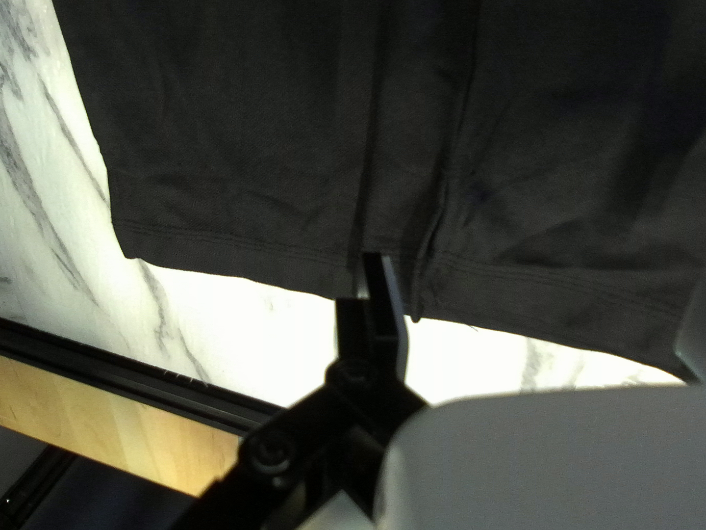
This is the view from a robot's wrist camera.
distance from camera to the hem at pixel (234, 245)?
roughly 237mm
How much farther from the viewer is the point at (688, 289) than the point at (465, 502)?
roughly 128mm
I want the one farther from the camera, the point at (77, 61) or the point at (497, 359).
the point at (497, 359)
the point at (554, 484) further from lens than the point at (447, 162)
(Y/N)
N
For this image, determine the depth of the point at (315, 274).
roughly 235mm
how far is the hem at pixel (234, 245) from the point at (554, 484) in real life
roughly 191mm
